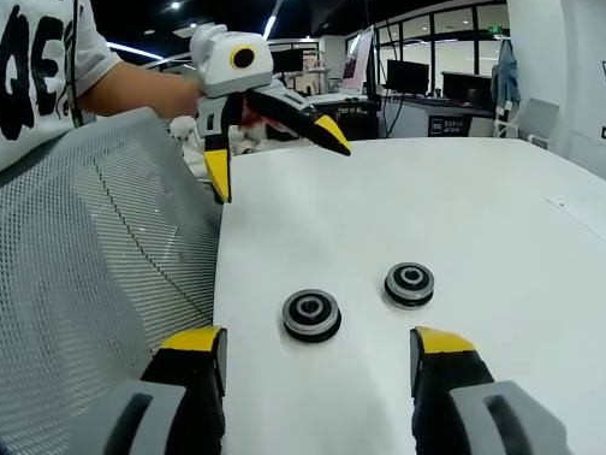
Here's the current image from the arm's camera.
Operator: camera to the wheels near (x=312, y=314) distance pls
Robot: Roughly 180 mm.
